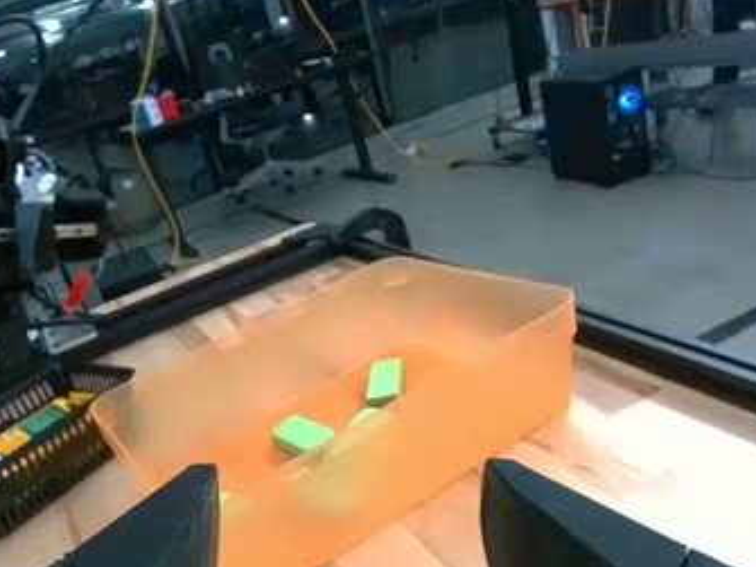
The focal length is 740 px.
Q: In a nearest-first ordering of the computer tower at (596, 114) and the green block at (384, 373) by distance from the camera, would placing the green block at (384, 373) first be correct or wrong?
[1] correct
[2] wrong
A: 1
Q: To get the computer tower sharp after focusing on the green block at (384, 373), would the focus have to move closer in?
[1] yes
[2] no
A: 2
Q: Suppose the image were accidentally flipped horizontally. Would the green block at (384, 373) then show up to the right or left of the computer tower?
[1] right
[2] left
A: 1
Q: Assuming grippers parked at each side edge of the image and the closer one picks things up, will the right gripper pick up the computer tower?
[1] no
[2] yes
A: 2
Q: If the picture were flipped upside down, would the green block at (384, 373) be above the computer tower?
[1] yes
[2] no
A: 1
